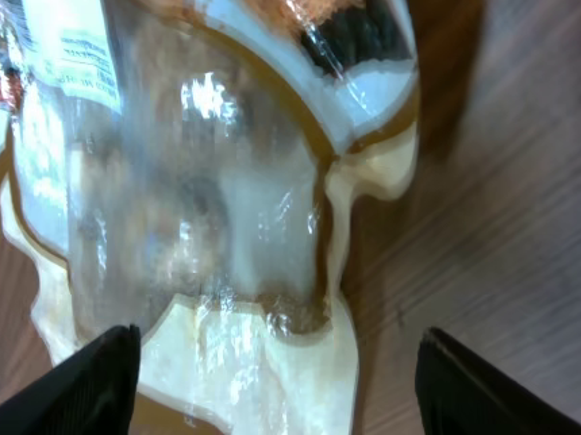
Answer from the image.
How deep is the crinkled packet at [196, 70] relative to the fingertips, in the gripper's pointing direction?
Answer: ~3.6 centimetres
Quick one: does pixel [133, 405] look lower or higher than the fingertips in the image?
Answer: lower
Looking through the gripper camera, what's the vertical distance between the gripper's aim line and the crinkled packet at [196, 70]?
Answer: up 5.3 centimetres
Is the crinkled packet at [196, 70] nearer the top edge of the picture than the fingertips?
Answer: yes
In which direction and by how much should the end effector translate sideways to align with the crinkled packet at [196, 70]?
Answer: left 1.9 centimetres
